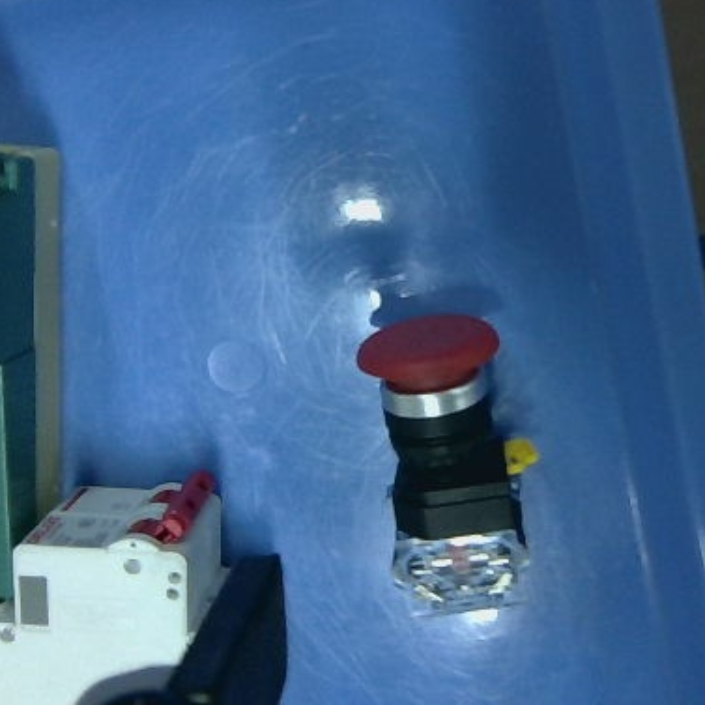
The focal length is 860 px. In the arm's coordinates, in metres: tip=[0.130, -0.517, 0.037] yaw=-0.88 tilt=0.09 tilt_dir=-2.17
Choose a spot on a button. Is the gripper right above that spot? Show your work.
Button: at (442, 453)
Spot straight below the gripper: (520, 455)
Gap right in the picture ≈ -0.019 m
Gap up in the picture ≈ 0.007 m
Picture right, in the arm's axes = (cos(yaw), sin(yaw)) = (cos(-0.88), sin(-0.88)) = (0.637, -0.771)
Picture up, in the arm's axes = (-sin(yaw), cos(yaw)) = (0.771, 0.637)
Move = gap right × picture right + gap up × picture up = -0.019 × (0.637, -0.771) + 0.007 × (0.771, 0.637) = (-0.007, 0.019) m
New position = tip + move = (0.130, -0.517) + (-0.007, 0.019) = (0.123, -0.498) m
Distance to move = √((-0.007)² + 0.019²) = 0.02025 m
Lined up (within 0.02 m)? 0.02025 ≥ 0.02, so no
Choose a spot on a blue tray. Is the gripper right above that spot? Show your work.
Blue tray: at (337, 86)
Spot straight below the gripper: (520, 455)
Gap right in the picture ≈ -0.042 m
Gap up in the picture ≈ 0.089 m
Picture right, in the arm's axes = (cos(yaw), sin(yaw)) = (cos(-0.88), sin(-0.88)) = (0.637, -0.771)
Picture up, in the arm's axes = (-sin(yaw), cos(yaw)) = (0.771, 0.637)
Move = gap right × picture right + gap up × picture up = -0.042 × (0.637, -0.771) + 0.089 × (0.771, 0.637) = (0.042, 0.089) m
New position = tip + move = (0.130, -0.517) + (0.042, 0.089) = (0.172, -0.428) m
Distance to move = √(0.042² + 0.089²) = 0.098 m
Lined up (within 0.02 m)? 0.098 ≥ 0.02, so no
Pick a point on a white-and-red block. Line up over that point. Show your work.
White-and-red block: at (96, 580)
Spot straight below the gripper: (520, 455)
Gap right in the picture ≈ -0.097 m
Gap up in the picture ≈ -0.020 m
Picture right, in the arm's axes = (cos(yaw), sin(yaw)) = (cos(-0.88), sin(-0.88)) = (0.637, -0.771)
Picture up, in the arm's axes = (-sin(yaw), cos(yaw)) = (0.771, 0.637)
Move = gap right × picture right + gap up × picture up = -0.097 × (0.637, -0.771) + (-0.020) × (0.771, 0.637) = (-0.077, 0.062) m
New position = tip + move = (0.130, -0.517) + (-0.077, 0.062) = (0.053, -0.455) m
Distance to move = √((-0.077)² + 0.062²) = 0.099 m
Lined up to begin with (within 0.02 m)? 0.099 ≥ 0.02, so no
